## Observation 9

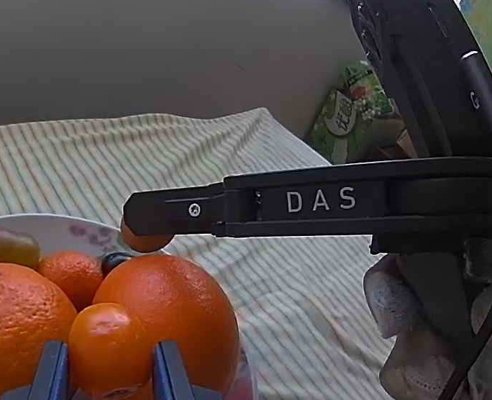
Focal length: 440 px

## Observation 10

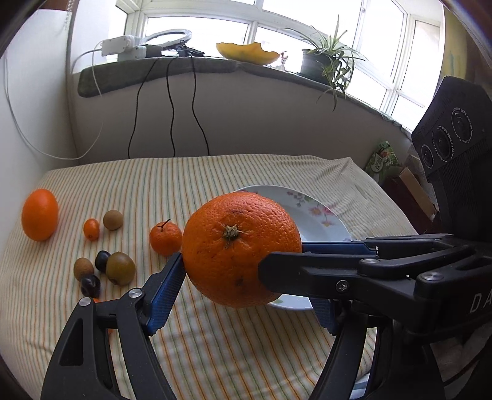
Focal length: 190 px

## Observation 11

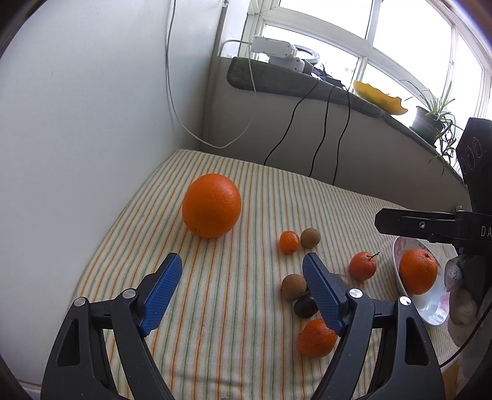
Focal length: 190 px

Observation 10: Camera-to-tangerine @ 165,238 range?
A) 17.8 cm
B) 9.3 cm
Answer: A
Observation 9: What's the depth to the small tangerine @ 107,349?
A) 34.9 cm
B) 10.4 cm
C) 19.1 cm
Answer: B
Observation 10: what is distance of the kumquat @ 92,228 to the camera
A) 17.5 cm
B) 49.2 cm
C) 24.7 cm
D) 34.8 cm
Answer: A
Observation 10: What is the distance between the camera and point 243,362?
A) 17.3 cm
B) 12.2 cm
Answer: B
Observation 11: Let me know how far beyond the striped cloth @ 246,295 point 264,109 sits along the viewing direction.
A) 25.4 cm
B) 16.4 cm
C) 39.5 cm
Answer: A
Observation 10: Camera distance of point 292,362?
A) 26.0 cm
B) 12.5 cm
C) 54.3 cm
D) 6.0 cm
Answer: B
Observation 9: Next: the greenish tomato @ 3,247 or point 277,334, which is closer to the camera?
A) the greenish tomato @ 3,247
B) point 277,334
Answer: A
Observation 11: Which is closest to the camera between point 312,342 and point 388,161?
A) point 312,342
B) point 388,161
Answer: A
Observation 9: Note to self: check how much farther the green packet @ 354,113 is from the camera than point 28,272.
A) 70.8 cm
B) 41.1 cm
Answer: A
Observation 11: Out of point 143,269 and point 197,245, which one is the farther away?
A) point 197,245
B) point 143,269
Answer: A
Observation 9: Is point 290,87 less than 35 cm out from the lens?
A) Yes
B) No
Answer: B
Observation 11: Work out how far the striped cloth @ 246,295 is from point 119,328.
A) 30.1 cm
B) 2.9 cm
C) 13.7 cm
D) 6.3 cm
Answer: C
